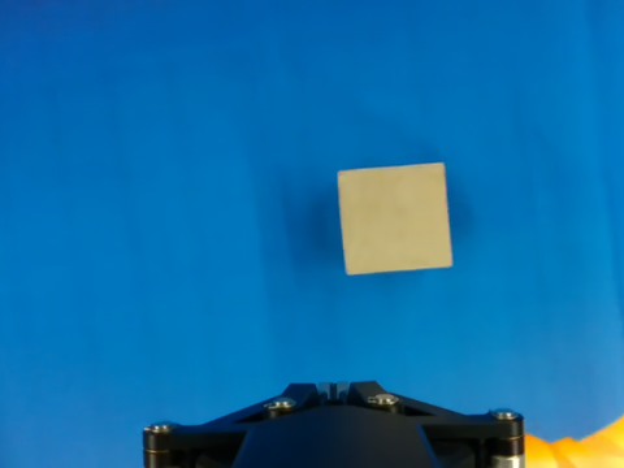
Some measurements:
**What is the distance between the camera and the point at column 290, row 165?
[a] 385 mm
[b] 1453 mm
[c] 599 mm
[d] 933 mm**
a

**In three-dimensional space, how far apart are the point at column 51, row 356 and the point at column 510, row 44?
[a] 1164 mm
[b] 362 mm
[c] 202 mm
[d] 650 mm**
b

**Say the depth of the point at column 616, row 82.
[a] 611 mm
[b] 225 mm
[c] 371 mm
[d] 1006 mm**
c

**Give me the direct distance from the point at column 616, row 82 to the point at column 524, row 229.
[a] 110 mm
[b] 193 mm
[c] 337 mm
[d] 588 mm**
a

